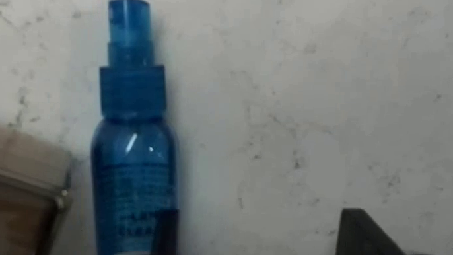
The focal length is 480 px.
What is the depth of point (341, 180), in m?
0.21
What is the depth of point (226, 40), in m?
0.18
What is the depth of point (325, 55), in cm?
19.3
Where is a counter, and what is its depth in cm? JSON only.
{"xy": [403, 110], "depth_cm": 20.5}
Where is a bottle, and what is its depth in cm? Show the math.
Location: (134, 162)
Edge pixels: (94, 136), (171, 132)
Apparent size = √((171 - 94)² + (136 - 132)²) = 77 px
Physical size ≈ 2.7 cm
Depth = focal length · physical size / apparent size = 480 · 2.7 / 77 = 16.8 cm
